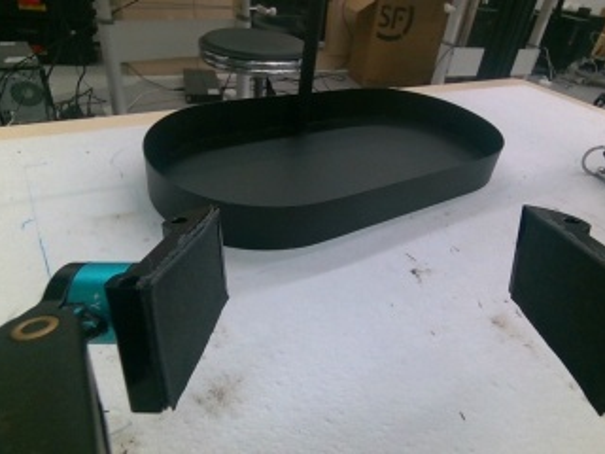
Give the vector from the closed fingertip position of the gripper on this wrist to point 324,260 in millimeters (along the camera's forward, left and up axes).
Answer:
(124, 5, -12)

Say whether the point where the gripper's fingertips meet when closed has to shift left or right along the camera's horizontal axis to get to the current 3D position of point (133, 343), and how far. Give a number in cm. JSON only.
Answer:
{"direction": "left", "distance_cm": 4.6}

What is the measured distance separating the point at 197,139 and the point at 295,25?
1863mm

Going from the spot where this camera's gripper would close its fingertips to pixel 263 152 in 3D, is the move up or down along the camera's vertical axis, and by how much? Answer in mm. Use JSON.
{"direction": "up", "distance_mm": 68}

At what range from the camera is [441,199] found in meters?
0.300

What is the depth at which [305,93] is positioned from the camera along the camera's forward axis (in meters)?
0.353

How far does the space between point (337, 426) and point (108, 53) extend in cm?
175.1

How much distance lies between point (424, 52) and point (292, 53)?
5.107 feet

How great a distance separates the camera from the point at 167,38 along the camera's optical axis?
1714mm

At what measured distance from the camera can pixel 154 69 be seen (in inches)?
82.58

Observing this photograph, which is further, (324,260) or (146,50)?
(146,50)

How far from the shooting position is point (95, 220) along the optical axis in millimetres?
248

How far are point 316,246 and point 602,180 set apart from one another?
31.1 cm

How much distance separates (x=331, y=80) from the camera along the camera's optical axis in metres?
2.480

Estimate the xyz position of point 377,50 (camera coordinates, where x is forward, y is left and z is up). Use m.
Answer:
(2.263, -0.420, 0.988)

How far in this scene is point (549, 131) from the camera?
47.4 cm

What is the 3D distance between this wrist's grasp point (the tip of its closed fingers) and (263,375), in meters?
0.087

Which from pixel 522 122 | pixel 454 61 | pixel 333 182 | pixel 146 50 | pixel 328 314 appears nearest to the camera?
pixel 328 314

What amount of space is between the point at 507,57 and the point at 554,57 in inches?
72.68

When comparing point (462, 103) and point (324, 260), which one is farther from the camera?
point (462, 103)

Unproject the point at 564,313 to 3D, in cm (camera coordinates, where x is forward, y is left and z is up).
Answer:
(8.2, -5.5, -1.8)

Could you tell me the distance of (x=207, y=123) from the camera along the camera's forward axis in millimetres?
327

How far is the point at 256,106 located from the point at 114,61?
1.503 m

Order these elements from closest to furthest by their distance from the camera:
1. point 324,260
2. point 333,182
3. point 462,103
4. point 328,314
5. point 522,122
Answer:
point 328,314, point 324,260, point 333,182, point 522,122, point 462,103

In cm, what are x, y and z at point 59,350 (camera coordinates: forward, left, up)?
(5.8, 3.3, -1.7)

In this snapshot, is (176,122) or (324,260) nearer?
(324,260)

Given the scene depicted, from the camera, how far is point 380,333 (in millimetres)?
195
